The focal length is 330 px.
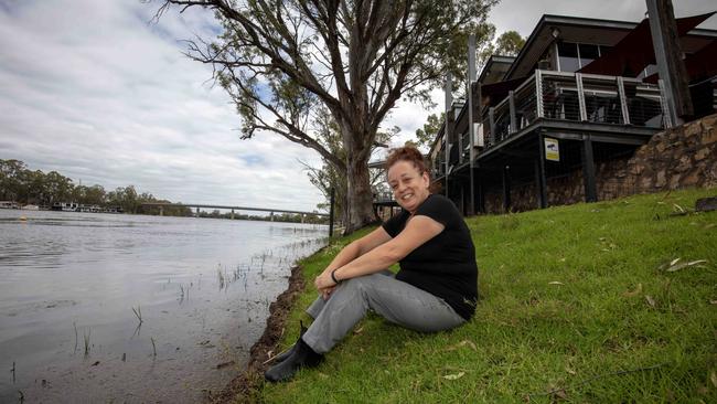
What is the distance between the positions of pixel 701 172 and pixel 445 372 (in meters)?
7.63

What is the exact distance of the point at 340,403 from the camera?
2.00m

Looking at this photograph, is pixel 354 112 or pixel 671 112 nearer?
pixel 671 112

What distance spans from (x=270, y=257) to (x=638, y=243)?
10830 millimetres

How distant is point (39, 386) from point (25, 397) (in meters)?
0.18

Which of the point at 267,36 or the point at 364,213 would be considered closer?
the point at 267,36

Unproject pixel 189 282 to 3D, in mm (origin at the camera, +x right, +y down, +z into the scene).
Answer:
(-3738, 1765, 7242)

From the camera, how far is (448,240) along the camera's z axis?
93.4 inches

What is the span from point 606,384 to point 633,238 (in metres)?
2.79

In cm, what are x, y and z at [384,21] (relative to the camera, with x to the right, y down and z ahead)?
(100, -699, 1272)

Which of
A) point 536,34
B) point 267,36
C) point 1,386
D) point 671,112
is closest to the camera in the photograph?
point 1,386

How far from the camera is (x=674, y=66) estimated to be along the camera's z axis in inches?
290

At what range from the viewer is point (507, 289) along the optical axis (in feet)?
10.3

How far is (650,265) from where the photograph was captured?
9.56 ft

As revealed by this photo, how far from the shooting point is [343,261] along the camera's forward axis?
2961 millimetres

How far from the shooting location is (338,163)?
54.6ft

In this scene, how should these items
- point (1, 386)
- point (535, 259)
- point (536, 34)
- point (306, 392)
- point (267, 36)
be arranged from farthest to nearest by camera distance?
1. point (536, 34)
2. point (267, 36)
3. point (535, 259)
4. point (1, 386)
5. point (306, 392)

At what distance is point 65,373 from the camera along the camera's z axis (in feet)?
10.2

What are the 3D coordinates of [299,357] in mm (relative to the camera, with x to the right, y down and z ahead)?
(-443, 1164, 2465)

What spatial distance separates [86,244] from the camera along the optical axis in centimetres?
1305

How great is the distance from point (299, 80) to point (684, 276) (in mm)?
11009

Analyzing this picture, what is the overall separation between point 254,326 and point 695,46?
62.3 feet

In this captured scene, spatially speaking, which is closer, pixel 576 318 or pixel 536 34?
pixel 576 318
